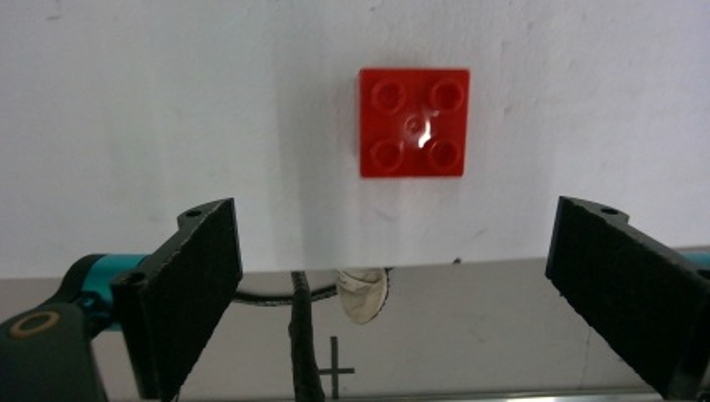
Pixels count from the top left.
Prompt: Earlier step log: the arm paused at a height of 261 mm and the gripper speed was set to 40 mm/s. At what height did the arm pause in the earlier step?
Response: 261 mm

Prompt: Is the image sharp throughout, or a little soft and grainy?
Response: A little soft and grainy

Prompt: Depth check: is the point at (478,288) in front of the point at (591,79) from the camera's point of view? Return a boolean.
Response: false

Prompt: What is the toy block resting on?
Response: The toy block is resting on a white surface.

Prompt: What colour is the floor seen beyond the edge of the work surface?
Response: Grey

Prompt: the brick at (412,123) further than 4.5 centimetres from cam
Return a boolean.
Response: true

